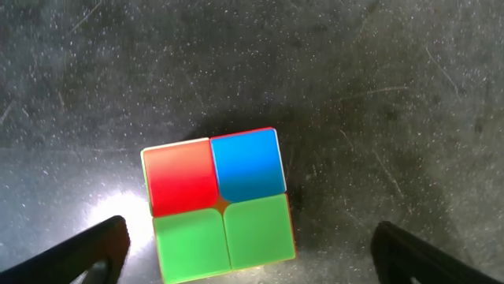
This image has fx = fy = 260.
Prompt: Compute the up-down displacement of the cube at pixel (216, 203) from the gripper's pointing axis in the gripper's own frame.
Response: Go 0.9 cm up.

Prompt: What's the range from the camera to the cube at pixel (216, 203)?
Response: 9.6 cm or so.

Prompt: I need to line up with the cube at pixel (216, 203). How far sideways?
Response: About 1.3 cm left.

